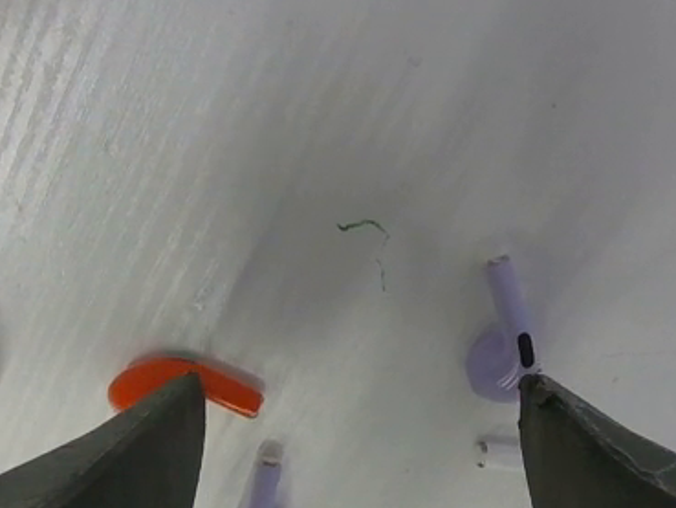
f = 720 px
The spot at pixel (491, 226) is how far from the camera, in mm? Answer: Roughly 153 mm
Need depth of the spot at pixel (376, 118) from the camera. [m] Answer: Roughly 0.144 m
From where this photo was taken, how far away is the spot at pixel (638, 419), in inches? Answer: Roughly 6.8 in
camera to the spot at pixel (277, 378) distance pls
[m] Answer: Roughly 0.161 m
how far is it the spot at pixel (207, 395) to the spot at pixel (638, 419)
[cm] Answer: Roughly 10.5 cm
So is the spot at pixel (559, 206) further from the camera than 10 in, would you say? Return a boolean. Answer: False
